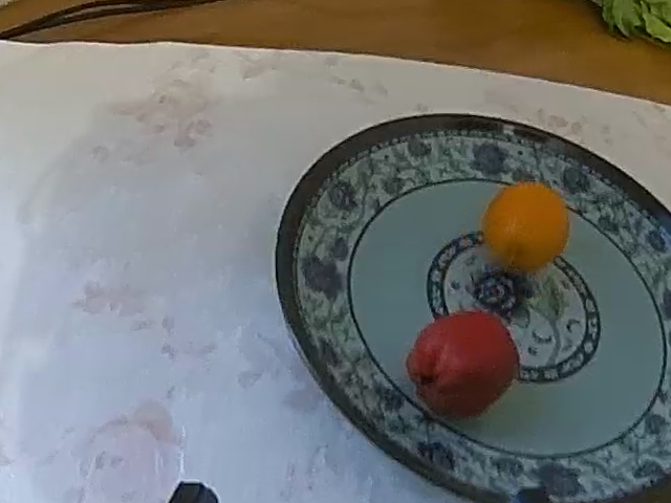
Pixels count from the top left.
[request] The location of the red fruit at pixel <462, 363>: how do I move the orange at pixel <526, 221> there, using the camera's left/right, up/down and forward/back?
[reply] Left 0.029m / down 0.047m / back 0.038m.
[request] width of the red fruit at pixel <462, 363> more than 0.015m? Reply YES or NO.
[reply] YES.
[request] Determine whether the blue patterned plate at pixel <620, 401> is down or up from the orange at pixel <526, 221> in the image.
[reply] Down.
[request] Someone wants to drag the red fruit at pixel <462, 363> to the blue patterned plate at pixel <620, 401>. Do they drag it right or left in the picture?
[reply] Right.
